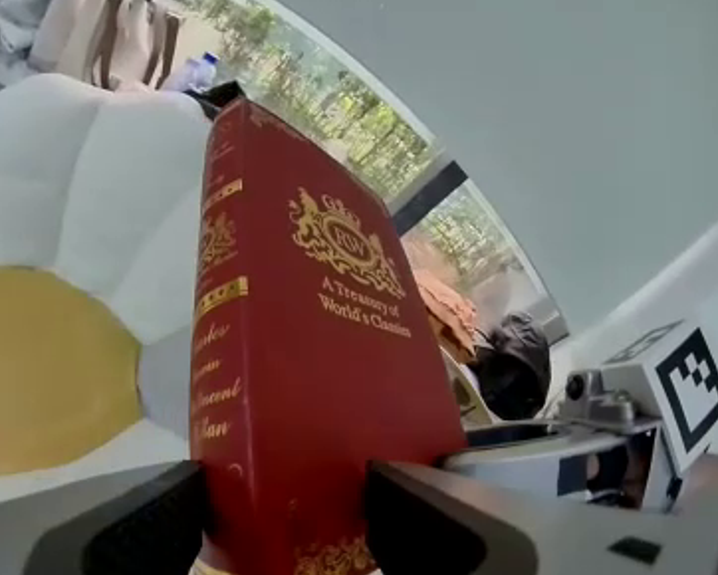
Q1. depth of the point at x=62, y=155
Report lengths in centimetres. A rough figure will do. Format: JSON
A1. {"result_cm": 32}

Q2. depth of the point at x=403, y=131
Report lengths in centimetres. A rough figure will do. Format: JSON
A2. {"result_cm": 103}

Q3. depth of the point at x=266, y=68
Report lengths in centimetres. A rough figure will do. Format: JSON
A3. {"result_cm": 95}

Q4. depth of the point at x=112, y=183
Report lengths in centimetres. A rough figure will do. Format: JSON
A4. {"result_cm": 37}

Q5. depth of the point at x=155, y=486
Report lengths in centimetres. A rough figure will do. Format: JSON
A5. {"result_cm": 5}

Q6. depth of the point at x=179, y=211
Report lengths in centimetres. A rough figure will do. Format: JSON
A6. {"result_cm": 41}

